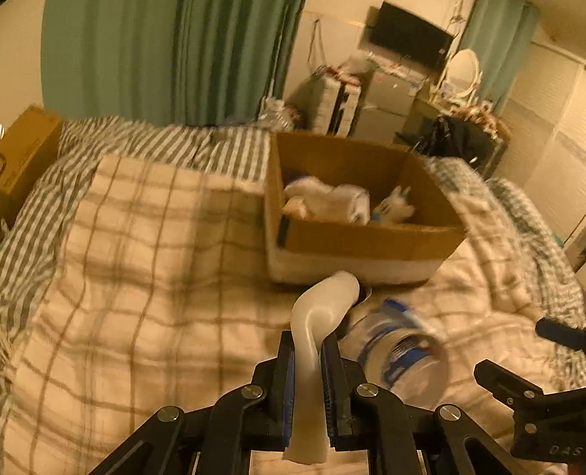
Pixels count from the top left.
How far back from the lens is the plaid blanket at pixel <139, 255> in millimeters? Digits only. 281
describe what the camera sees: A dark gripper holds a long pale item over a bed with rumpled beige bedding, with an open brown box and a rounded blue-and-white item nearby and a curtain behind.
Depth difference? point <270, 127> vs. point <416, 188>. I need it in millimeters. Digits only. 1216
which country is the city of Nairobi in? Nairobi is in Kenya.
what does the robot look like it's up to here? handling a pale, elongated item over a bed
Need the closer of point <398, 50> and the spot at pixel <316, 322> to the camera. spot at pixel <316, 322>
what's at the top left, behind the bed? a green curtain
